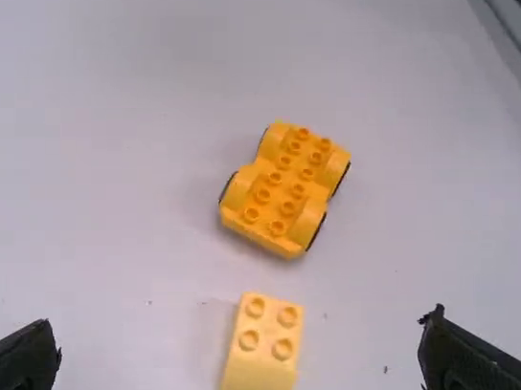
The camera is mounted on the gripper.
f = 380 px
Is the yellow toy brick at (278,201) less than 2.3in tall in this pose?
Yes.
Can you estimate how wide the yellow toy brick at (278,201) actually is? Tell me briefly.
roughly 2.1in
